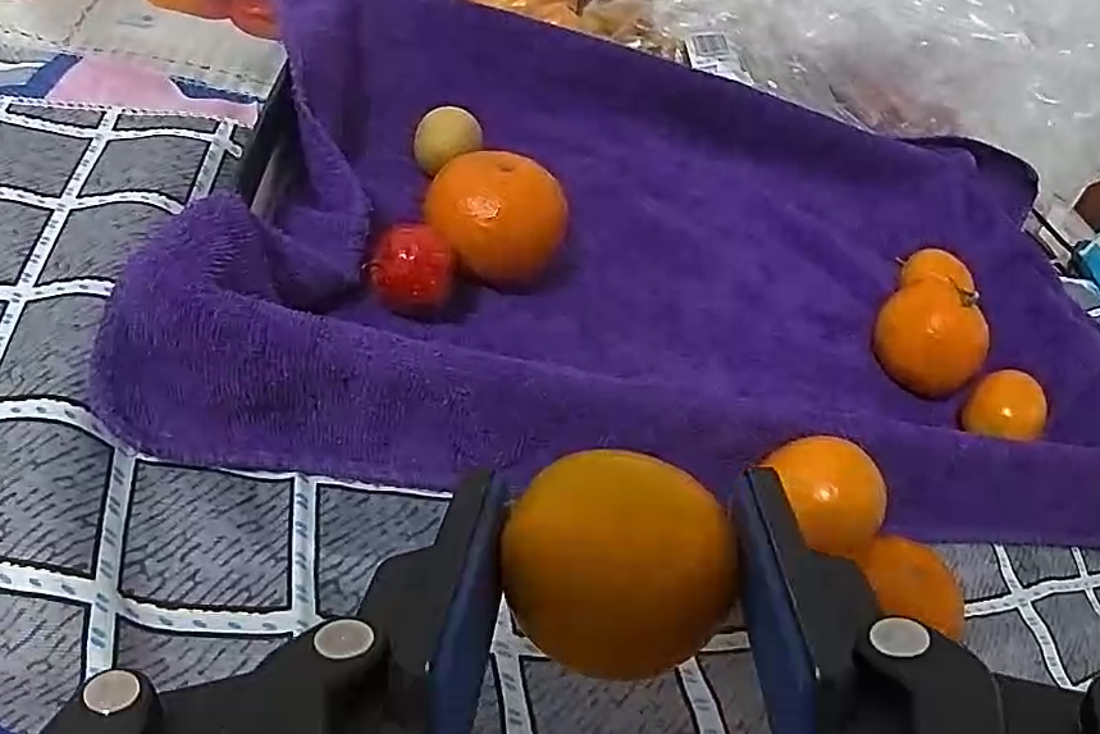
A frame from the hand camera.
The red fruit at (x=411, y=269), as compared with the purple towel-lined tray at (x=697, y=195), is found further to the left in the image.
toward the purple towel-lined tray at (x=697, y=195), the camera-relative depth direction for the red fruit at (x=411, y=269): farther
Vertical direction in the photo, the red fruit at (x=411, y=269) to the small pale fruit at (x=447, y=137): up.
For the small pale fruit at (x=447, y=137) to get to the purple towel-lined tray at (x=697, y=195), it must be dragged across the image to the right.
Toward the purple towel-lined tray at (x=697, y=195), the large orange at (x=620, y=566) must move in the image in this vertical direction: up.
